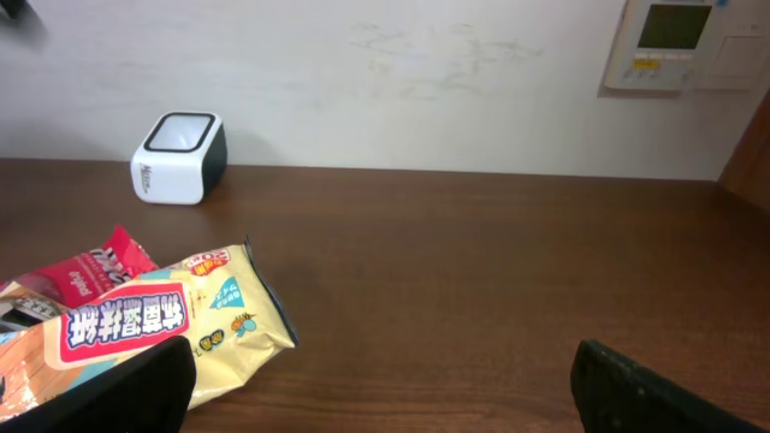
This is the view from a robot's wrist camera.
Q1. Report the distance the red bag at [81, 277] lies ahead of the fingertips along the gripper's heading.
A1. Roughly 19.4 centimetres.

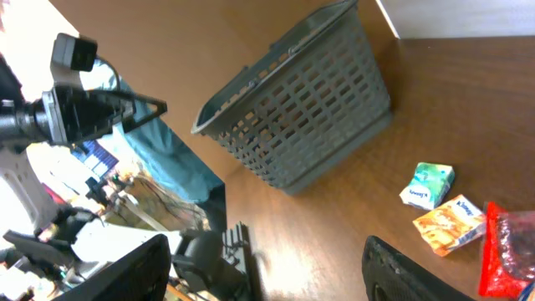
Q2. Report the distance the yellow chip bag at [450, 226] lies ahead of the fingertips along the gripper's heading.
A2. Roughly 20.2 centimetres.

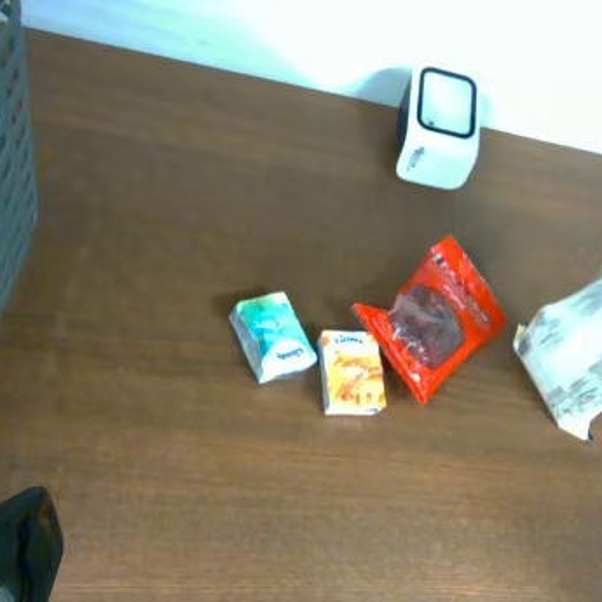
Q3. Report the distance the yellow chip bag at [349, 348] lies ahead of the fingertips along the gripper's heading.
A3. Roughly 37.5 centimetres.

